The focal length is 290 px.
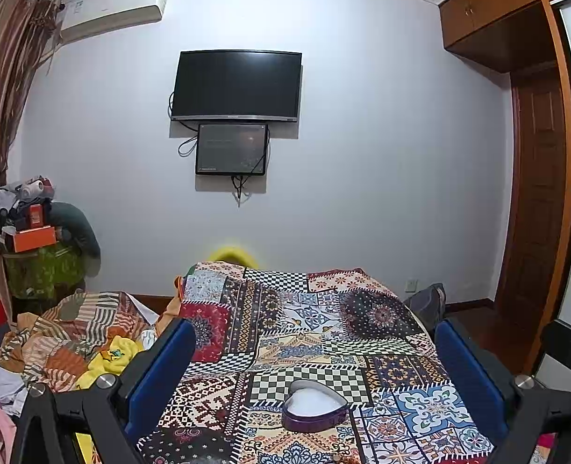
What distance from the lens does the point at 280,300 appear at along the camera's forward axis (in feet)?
3.011

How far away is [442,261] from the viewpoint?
6.085 feet

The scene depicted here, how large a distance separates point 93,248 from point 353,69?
77.55 inches

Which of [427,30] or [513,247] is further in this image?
[513,247]

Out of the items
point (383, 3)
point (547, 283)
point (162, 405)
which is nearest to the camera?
point (162, 405)

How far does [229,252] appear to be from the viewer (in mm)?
1694

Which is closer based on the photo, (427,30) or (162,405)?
(162,405)

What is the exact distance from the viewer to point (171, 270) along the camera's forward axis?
167.6cm

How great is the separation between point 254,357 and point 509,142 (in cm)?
236.3

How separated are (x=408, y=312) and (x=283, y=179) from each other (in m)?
1.048

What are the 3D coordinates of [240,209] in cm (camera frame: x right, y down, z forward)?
(-26.0, -13.3, 165.8)

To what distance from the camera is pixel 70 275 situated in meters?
1.381

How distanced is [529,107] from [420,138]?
1.021 metres

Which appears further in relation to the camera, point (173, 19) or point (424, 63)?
point (424, 63)

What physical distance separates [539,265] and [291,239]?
5.749 feet

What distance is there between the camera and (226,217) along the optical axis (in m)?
1.658

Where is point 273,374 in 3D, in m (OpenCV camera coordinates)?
(-0.027, 0.261, 0.481)

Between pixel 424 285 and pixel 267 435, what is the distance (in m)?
1.843

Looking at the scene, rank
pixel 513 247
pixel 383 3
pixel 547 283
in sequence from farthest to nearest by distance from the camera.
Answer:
pixel 513 247
pixel 383 3
pixel 547 283

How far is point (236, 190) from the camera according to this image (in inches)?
64.38

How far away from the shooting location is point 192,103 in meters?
1.451

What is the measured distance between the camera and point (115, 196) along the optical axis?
5.100 ft

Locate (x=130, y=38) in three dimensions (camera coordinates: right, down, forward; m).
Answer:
(-1.071, -1.278, 1.378)
